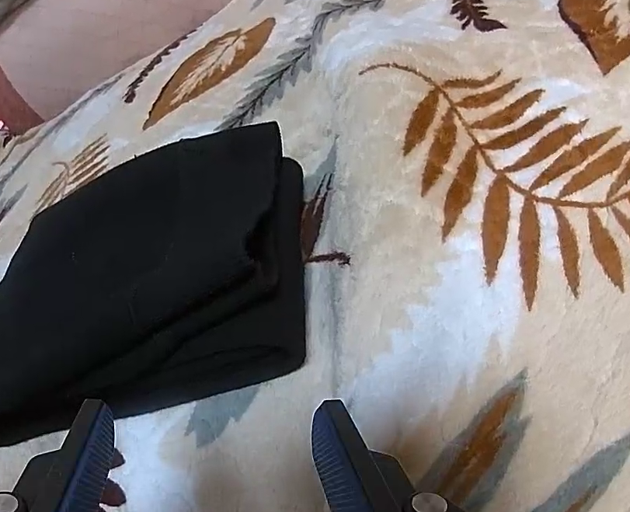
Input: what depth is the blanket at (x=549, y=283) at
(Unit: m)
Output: 0.163 m
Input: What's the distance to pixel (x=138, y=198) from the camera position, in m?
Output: 0.234 m
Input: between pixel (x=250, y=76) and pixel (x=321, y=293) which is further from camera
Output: pixel (x=250, y=76)
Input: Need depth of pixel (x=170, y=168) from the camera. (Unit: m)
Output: 0.237 m
